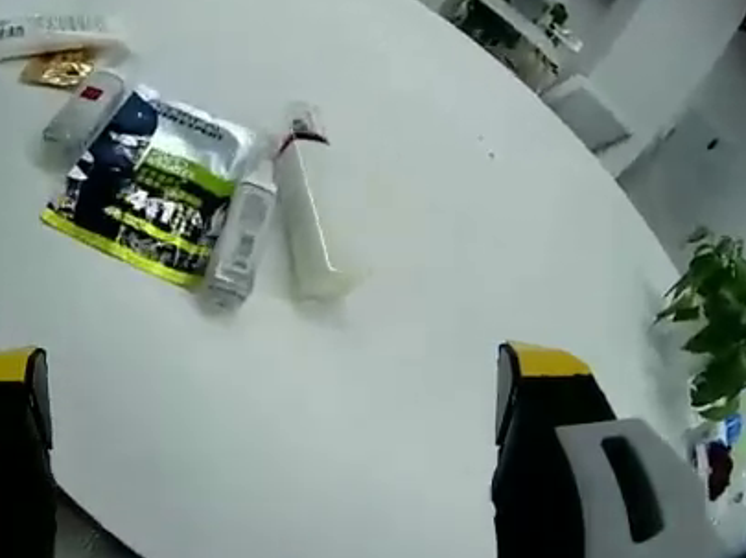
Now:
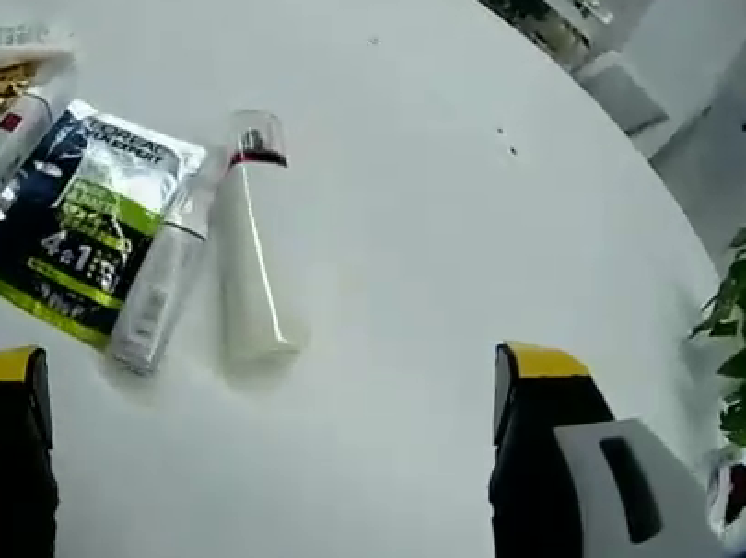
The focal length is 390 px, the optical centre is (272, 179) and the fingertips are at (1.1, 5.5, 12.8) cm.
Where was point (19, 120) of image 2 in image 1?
[100, 92]
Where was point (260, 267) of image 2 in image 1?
[317, 224]
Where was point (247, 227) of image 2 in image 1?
[304, 190]
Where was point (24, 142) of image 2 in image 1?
[104, 113]
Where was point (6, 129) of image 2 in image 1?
[89, 99]
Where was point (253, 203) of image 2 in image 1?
[307, 172]
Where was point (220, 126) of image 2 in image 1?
[268, 114]
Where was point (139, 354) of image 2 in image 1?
[238, 282]
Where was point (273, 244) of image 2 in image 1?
[327, 204]
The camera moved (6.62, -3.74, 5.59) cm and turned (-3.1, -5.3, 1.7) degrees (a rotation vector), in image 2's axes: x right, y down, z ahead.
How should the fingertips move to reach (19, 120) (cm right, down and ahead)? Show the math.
Match in image 1: (100, 92)
Lens distortion: too large to triangulate
Depth ≈ 22.7 cm
Right of the camera ≈ -17.5 cm
Down from the camera ≈ -4.1 cm
Offset = (right, down, depth) − fingertips = (-17.5, -4.1, 22.7) − (1.1, 5.5, 12.8) = (-18.6, -9.6, 9.9) cm
Between the fingers? no
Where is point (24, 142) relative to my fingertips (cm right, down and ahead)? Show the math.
Match in image 1: (104, 113)
Lens distortion: too large to triangulate
Depth ≈ 22.9 cm
Right of the camera ≈ -17.1 cm
Down from the camera ≈ -2.5 cm
Offset = (right, down, depth) − fingertips = (-17.1, -2.5, 22.9) − (1.1, 5.5, 12.8) = (-18.2, -8.0, 10.1) cm
Between the fingers? no
